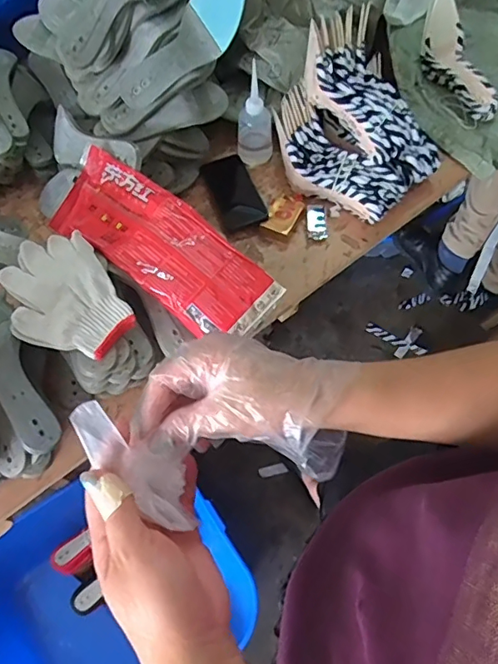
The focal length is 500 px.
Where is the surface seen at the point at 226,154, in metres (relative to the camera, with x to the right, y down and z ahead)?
(-0.042, -0.336, 0.950)

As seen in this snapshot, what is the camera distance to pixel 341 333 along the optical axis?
1.563 m

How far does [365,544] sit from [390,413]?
0.086 metres

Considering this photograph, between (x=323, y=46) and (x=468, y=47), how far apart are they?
40.8cm

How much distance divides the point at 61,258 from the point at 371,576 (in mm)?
571

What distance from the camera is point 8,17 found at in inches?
37.19

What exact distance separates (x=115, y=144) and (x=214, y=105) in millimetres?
199

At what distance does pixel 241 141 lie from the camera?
916mm

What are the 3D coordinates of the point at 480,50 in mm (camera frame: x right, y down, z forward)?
(484, -589, 1048)

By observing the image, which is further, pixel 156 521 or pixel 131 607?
pixel 156 521

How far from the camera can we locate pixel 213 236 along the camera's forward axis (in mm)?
731

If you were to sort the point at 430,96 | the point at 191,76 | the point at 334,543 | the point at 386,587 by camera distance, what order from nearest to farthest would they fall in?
the point at 386,587, the point at 334,543, the point at 191,76, the point at 430,96

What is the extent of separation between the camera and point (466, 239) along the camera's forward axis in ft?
4.420

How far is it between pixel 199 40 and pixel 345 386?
686 millimetres

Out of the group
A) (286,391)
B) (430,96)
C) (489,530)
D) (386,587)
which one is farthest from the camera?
(430,96)

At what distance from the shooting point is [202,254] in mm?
719

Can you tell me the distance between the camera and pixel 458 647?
184 millimetres

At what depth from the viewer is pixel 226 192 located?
3.781 ft

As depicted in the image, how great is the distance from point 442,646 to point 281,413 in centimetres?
15.1

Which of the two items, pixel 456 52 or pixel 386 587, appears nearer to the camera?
pixel 386 587

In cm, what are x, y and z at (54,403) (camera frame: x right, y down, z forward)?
(-28.1, 10.3, 72.6)

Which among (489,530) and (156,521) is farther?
(156,521)

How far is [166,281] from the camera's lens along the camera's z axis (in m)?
0.700
